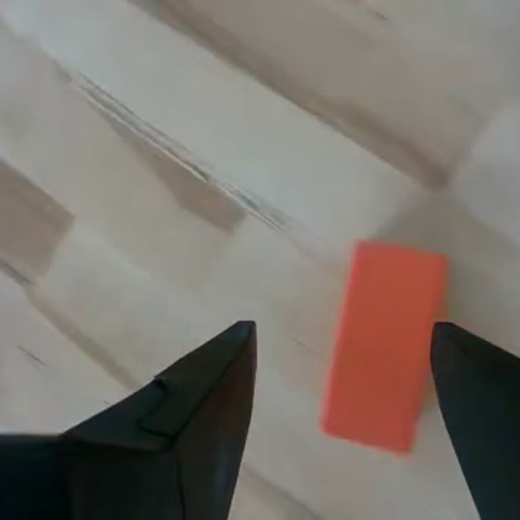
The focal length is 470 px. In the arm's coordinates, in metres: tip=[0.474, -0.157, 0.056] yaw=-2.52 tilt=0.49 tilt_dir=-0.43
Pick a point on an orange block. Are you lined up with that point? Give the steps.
Orange block: pixel (383, 344)
Going straight down, the gripper lands at: (371, 334)
Error right in the image: about 0.003 m
Error up in the image: about -0.003 m
Image right, in the arm's axes = (cos(yaw), sin(yaw)) = (cos(-2.52), sin(-2.52)) = (-0.813, -0.582)
Image up, in the arm's axes = (-sin(yaw), cos(yaw)) = (0.582, -0.813)
Move = error right * image right + error up * image up = 0.003 * (-0.813, -0.582) + (-0.003) * (0.582, -0.813) = (-0.004, 0.001) m
Target = tip + move = (0.474, -0.157) + (-0.004, 0.001) = (0.470, -0.156) m
Length of the move = sqrt((-0.004)^2 + 0.001^2) = 0.004 m
Lined up (within 0.02 m)? 0.004 < 0.02, so yes
